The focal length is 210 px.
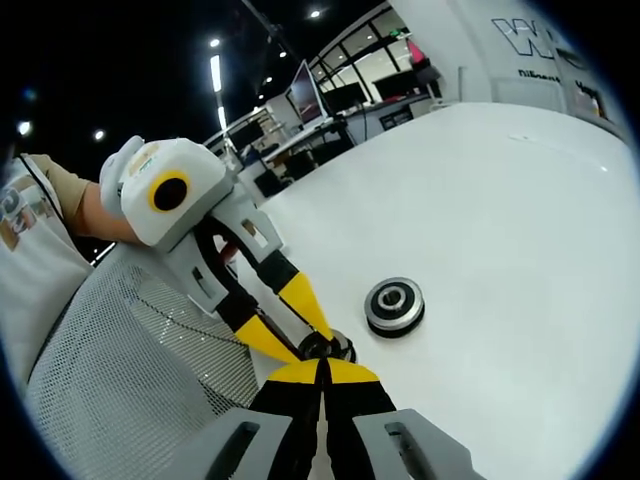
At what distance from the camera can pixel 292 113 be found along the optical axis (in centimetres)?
375.7

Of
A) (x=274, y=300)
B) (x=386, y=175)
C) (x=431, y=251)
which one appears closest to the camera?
(x=431, y=251)

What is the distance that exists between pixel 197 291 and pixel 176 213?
0.180 feet

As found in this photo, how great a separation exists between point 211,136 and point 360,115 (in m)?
3.838

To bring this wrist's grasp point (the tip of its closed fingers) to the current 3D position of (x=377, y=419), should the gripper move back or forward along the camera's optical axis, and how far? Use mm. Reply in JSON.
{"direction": "back", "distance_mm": 75}

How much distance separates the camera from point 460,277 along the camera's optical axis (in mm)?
140

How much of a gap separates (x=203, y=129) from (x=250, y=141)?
1.658 metres

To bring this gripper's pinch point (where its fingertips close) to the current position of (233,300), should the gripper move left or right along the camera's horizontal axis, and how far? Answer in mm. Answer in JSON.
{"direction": "left", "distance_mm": 62}

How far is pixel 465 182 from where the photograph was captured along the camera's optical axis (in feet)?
0.722

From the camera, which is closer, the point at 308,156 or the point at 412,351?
the point at 412,351

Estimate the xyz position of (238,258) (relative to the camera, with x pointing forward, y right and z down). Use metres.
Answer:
(0.363, -0.153, 0.009)

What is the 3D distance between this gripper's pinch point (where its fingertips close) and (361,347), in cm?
2.9

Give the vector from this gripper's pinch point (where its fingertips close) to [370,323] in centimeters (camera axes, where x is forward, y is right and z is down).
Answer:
(1.5, 2.9, -1.3)

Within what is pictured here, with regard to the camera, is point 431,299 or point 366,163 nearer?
point 431,299

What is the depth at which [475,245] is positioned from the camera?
0.498 feet

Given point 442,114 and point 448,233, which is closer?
point 448,233

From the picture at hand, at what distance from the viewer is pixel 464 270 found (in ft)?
0.467

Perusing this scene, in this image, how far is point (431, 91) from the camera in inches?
62.09

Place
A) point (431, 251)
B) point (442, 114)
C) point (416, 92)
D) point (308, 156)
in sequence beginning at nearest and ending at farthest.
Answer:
point (431, 251), point (442, 114), point (416, 92), point (308, 156)

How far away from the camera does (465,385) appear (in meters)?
0.085

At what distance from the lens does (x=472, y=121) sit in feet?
1.295

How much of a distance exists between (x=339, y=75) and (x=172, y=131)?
342.7 centimetres

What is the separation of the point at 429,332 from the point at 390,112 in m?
2.148

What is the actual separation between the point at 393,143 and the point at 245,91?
4.195 meters

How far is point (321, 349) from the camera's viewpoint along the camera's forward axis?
0.132 meters

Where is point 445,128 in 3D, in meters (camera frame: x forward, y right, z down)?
(0.416, 0.322, -0.328)

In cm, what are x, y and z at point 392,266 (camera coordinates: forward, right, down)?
(18.4, 6.3, 1.2)
